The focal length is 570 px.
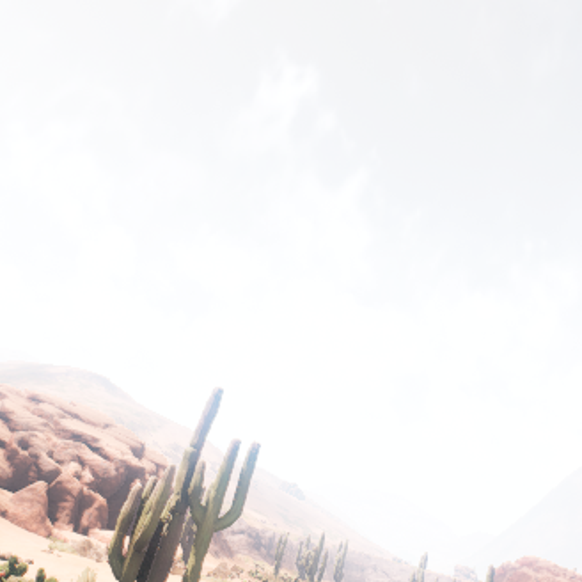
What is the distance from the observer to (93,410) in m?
27.8

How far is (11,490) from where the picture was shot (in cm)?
1939

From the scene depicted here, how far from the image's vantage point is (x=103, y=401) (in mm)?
82267

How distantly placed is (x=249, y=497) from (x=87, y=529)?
2498 inches

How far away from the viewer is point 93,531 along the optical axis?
18822mm

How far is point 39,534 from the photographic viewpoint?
17825 millimetres

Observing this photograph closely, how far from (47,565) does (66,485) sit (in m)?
7.74

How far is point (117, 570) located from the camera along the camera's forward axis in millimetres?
9266

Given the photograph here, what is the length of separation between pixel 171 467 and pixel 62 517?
446 inches

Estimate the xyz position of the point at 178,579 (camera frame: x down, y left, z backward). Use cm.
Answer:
(857, 321, -1732)

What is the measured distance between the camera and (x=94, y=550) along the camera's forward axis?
1542 centimetres

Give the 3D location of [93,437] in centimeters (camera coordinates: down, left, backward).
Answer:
(542, 713, -2174)

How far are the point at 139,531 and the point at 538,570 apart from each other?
2714 centimetres

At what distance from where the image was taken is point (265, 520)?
70.8 m

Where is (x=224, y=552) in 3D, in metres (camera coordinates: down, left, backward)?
(17.80, 4.23, -39.33)

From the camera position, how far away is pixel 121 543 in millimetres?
9456
